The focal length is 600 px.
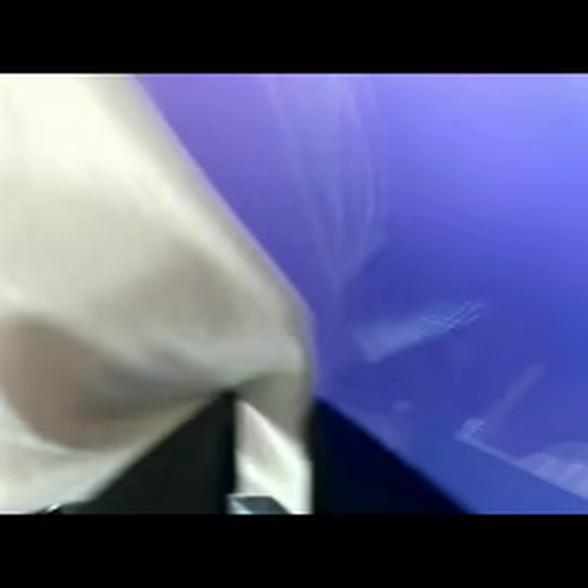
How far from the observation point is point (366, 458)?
0.396 ft

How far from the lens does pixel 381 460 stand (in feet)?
0.393

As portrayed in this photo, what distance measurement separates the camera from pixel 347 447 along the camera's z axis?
0.126 m

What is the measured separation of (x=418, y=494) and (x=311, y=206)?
61mm

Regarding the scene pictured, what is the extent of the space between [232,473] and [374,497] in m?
0.056

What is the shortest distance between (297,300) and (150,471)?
0.053 m

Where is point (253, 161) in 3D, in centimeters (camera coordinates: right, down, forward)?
(0.0, -3.5, 12.8)

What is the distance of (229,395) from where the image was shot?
0.509 ft

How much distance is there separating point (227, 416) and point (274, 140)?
6.5 cm

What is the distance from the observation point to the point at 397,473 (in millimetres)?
114

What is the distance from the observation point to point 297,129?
117 mm

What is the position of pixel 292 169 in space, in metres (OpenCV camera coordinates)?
(0.008, -0.032, 0.123)

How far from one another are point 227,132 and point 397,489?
0.264ft

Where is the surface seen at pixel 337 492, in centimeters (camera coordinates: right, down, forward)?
(1.5, 3.0, 11.0)

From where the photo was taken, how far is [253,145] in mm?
127

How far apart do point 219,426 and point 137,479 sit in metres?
0.032

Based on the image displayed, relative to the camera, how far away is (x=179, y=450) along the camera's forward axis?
124mm

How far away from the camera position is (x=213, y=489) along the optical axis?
0.424 feet
